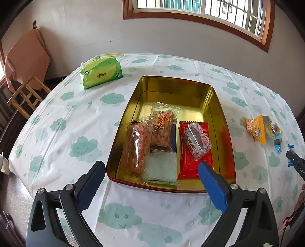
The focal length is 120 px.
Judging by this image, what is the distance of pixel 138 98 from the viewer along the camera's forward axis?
263 mm

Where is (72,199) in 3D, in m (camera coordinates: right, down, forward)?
(-0.052, 0.046, 0.053)

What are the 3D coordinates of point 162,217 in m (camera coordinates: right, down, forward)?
(0.016, 0.130, 0.136)

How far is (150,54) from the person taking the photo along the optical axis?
1.617 ft

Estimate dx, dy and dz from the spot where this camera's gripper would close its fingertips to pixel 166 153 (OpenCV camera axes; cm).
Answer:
(2.3, 0.4, 4.8)

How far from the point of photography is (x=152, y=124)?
187 mm

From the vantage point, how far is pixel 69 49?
1.065 m

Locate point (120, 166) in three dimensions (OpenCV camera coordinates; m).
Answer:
(-0.050, 0.060, 0.176)

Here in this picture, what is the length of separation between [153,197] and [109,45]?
1.455 m

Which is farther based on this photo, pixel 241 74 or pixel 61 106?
pixel 241 74

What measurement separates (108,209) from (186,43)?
1271 mm

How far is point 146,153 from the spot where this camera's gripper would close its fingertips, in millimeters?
30

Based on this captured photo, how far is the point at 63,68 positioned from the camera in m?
1.332

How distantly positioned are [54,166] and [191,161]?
0.267m

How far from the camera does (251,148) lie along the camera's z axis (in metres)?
0.198

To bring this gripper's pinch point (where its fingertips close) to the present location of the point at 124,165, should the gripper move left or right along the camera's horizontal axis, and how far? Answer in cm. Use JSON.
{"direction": "left", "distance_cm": 3.9}

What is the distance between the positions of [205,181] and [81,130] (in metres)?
0.248

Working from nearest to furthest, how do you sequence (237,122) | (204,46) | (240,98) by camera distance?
(237,122)
(240,98)
(204,46)

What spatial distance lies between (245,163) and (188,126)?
0.508ft

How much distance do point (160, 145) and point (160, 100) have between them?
0.464ft

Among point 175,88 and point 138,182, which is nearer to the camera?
point 138,182

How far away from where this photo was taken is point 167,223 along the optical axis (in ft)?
0.426

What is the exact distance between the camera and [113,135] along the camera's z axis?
22.1 cm

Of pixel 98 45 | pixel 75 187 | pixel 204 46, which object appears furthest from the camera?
pixel 98 45

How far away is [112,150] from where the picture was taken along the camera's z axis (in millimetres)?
148

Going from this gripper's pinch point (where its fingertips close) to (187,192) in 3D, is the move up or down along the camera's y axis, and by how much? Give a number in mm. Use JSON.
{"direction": "down", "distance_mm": 42}

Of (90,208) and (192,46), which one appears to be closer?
(90,208)
